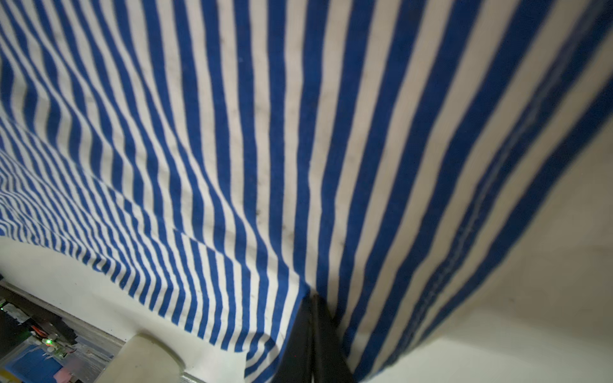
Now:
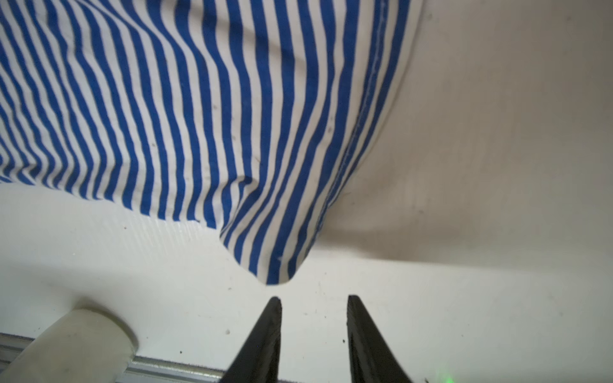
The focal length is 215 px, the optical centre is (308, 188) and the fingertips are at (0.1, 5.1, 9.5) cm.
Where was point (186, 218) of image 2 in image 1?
[220, 347]
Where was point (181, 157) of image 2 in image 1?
[220, 306]
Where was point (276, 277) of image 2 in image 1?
out of view
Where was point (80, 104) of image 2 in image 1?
[142, 249]
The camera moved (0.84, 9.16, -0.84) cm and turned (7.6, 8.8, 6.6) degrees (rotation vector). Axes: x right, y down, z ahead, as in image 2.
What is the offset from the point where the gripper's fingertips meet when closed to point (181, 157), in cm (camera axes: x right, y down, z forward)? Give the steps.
In image 1: (220, 306)
Lens distortion: small
Without the rotation = (220, 306) rotated by (-7.6, -8.8, -6.6) degrees = (187, 372)
Shift in y = 372 - 157 = 215 px
Pixels from centre = 372 - 188 = 184 px
Depth = (focal length * move down - pixels from centre * move ahead) / shift = (215 * 9.16 - 184 * (-0.84)) / 215 = (1969.4 - (-154.56)) / 215 = 2123.96 / 215 = 9.9 cm
Right of the camera = (x - centre x) * depth / focal length = (181 - 308) * 9.9 / 215 = -5.8 cm
Down from the camera = (y - centre y) * depth / focal length = (157 - 188) * 9.9 / 215 = -1.4 cm
Offset = (right, down, depth) - fingertips = (-5.8, -1.4, 9.9) - (0.1, 5.1, 9.5) = (-5.9, -6.5, 0.4) cm
If I closed now, would that point be between the fingertips? no
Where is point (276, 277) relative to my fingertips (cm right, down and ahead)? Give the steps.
In image 1: out of view, so can't triangulate
Depth by eye: about 8.8 cm
Right of the camera: about -1.3 cm
Down from the camera: about 3.4 cm
Offset = (right, down, depth) - fingertips = (-1.3, 3.4, 8.8) - (0.1, 5.1, 9.5) = (-1.4, -1.7, -0.7) cm
If I closed now, would that point be between the fingertips? maybe
